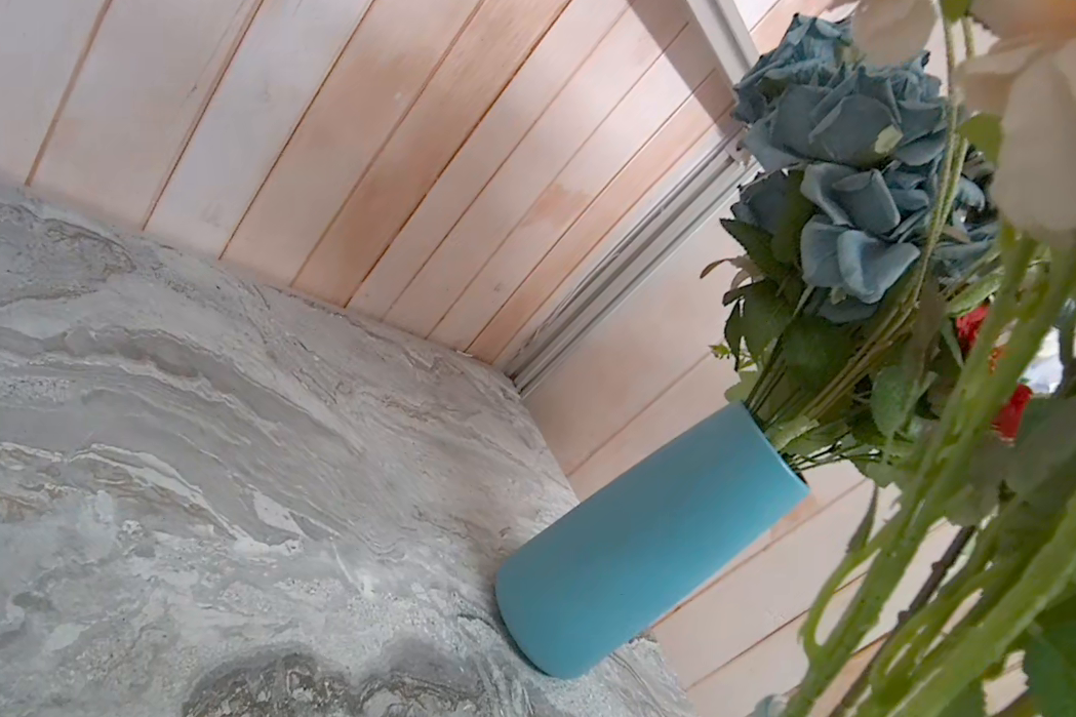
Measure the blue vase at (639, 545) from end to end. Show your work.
Actual size ~ 20.9 cm
Edge pixels: (515, 639), (771, 447)
Apparent size = sqrt((771 - 515)**2 + (639 - 447)**2) = 320 px
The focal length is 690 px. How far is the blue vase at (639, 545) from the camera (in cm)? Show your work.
Distance = focal length * actual size / apparent size = 690 * 20.9 / 320 = 45.1 cm
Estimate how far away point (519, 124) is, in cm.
61.6
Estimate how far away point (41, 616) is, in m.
0.278
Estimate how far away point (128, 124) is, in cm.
46.2
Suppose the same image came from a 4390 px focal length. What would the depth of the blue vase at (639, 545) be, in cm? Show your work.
Distance = focal length * actual size / apparent size = 4390 * 20.9 / 320 = 286.7 cm
